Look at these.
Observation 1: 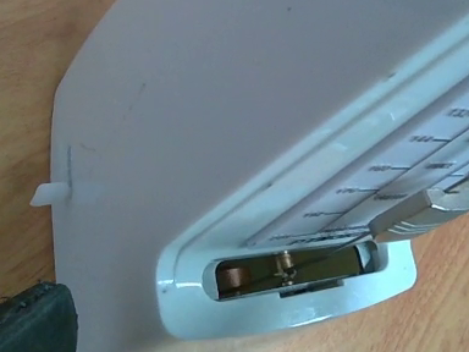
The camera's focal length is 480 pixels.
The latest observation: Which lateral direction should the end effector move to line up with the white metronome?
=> Right.
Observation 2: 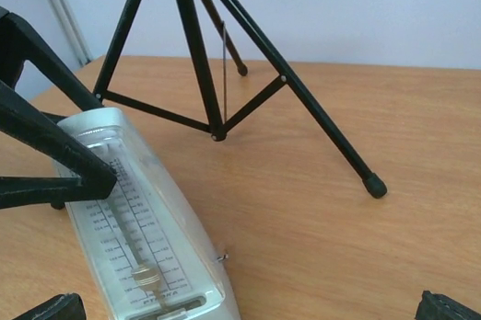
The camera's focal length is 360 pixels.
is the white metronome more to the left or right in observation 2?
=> Left.
